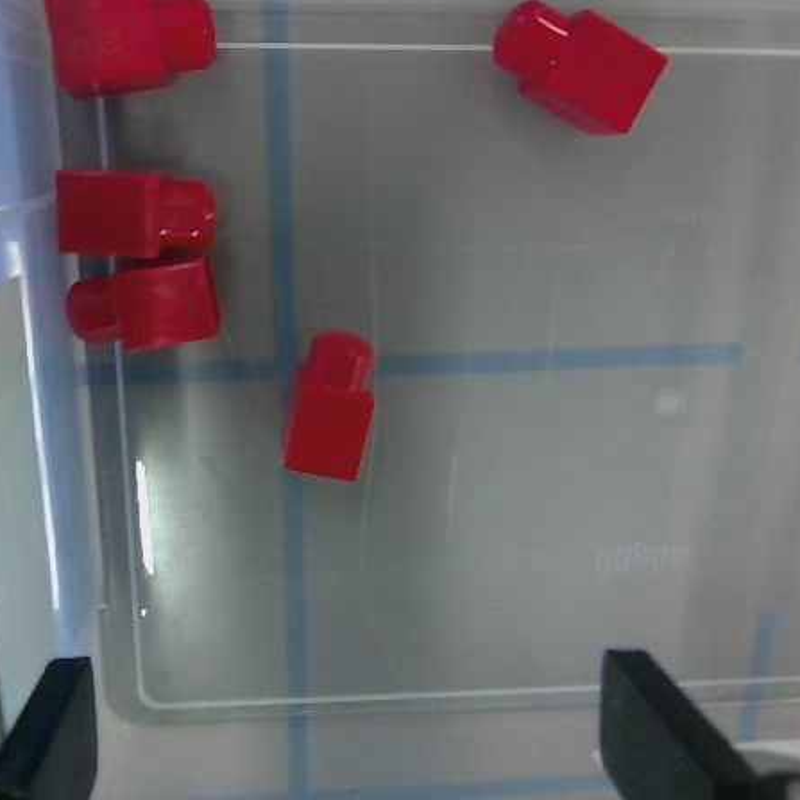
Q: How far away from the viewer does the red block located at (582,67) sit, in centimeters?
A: About 30.1 centimeters.
